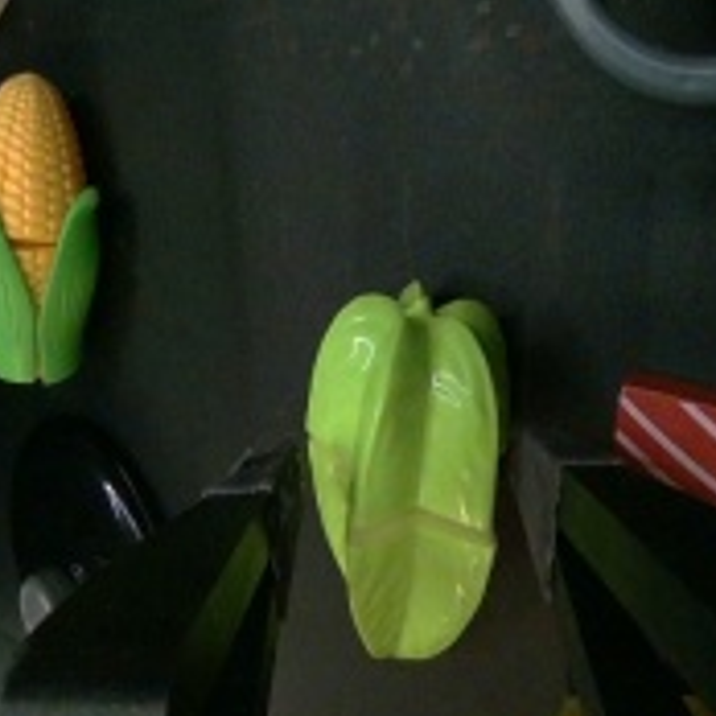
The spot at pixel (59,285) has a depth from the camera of 9 inches.
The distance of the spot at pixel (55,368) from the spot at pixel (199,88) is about 4 inches.
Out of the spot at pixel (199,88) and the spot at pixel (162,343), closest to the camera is the spot at pixel (199,88).
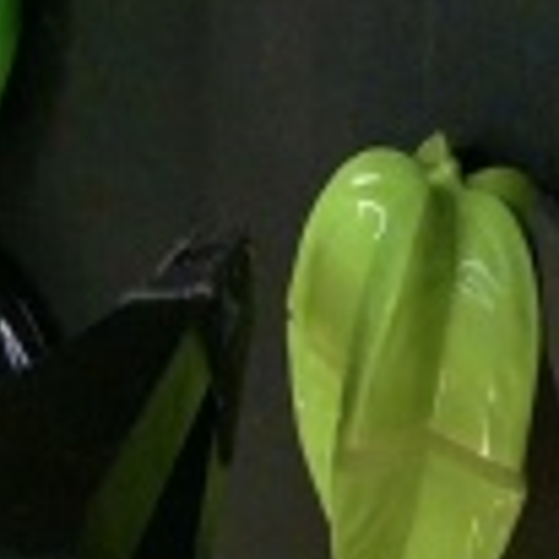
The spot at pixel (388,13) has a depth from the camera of 7 inches.
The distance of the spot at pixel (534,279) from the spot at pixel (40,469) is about 3 inches.
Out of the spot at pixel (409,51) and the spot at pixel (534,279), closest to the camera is the spot at pixel (534,279).
